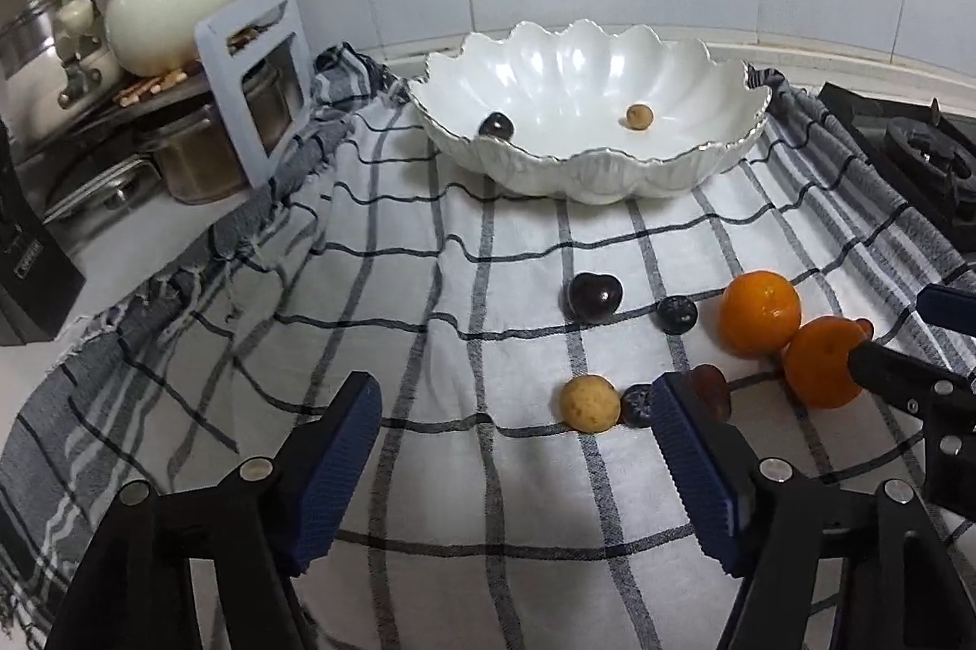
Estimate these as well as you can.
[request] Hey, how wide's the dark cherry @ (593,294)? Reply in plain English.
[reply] Maybe 3.0 cm.
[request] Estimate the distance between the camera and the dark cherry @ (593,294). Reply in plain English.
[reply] The depth is 23.6 cm.
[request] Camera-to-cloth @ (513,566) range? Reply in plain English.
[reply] 15.6 cm, roughly.
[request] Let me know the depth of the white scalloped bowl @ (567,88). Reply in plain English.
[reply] It's roughly 43.7 cm from the lens.
